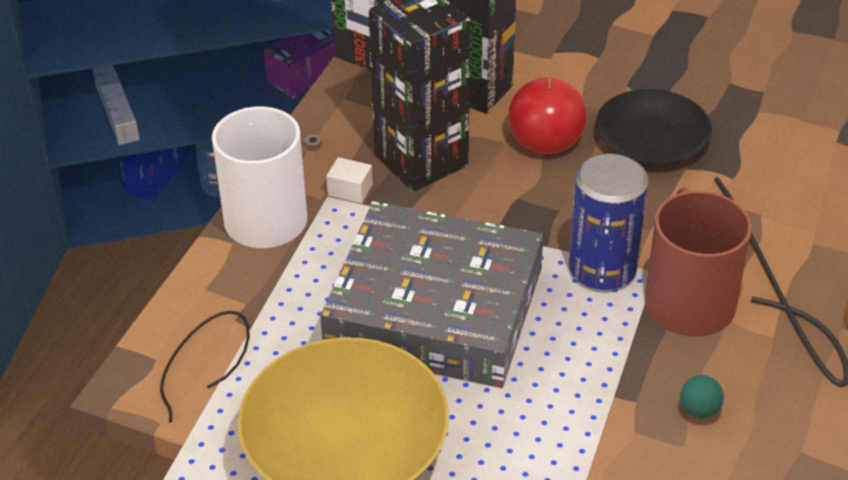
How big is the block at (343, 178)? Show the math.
Physical size: about 4.6 cm
Endpoints: (327, 175), (371, 185)
Size in pixels = sqrt((371 - 327)^2 + (185 - 175)^2) = 45 px
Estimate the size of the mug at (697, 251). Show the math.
Physical size: about 13.3 cm
Endpoints: (682, 334), (709, 192)
Size in pixels = sqrt((709 - 682)^2 + (334 - 192)^2) = 145 px
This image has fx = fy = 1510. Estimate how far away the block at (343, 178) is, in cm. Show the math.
Distance = focal length * physical size / size in pixels = 1510 * 4.6 / 45 = 154.4 cm
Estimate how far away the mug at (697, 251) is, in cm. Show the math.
Distance = focal length * physical size / size in pixels = 1510 * 13.3 / 145 = 138.5 cm
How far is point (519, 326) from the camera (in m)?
1.39
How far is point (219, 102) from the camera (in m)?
2.78
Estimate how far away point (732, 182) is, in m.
1.55
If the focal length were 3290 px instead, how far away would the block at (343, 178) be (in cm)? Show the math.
Distance = focal length * physical size / size in pixels = 3290 * 4.6 / 45 = 336.3 cm
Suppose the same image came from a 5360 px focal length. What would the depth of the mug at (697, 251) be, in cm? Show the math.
Distance = focal length * physical size / size in pixels = 5360 * 13.3 / 145 = 491.6 cm
